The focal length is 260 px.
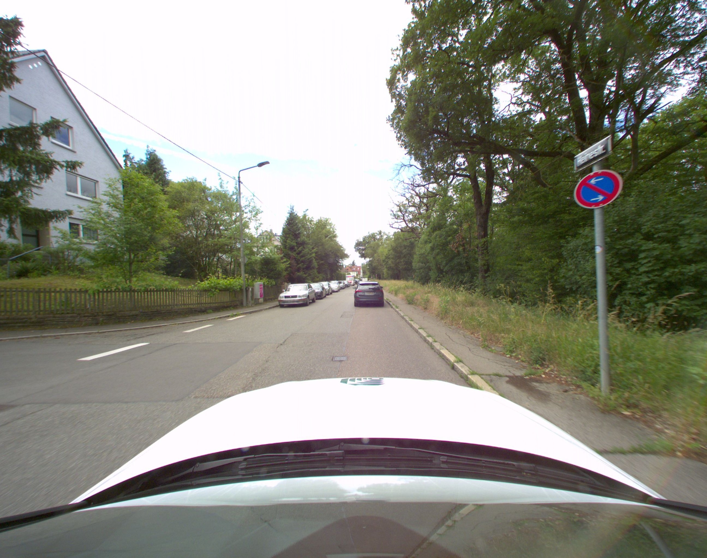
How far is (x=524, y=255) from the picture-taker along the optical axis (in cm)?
1155

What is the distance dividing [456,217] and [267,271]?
614 inches

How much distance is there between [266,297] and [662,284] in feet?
62.5

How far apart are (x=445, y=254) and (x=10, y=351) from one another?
26836mm

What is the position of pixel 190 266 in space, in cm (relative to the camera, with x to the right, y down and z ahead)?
(-1343, -88, 2113)

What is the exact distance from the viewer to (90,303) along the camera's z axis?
887 centimetres

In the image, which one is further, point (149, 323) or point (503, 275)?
point (503, 275)

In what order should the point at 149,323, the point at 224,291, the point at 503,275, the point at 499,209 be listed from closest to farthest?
the point at 149,323 → the point at 499,209 → the point at 224,291 → the point at 503,275

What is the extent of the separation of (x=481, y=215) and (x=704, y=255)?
13.2m

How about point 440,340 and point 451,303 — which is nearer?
point 440,340

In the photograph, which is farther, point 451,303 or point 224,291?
point 224,291

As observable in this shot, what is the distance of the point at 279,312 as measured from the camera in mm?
13082

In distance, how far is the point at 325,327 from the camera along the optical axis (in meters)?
8.61

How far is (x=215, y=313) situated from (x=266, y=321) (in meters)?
3.77

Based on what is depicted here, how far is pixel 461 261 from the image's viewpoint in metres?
21.0

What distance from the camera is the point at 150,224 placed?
10510 millimetres

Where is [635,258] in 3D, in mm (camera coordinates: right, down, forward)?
(7580, -504, 7244)

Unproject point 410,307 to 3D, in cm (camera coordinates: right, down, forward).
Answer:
(256, 149, 1314)

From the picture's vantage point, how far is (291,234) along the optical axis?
31.1m

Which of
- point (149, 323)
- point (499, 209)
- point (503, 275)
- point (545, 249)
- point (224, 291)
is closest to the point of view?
point (149, 323)

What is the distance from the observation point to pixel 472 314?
7357 millimetres

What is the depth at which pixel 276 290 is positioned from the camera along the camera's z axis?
21.5 meters

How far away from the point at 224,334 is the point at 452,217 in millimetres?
20297
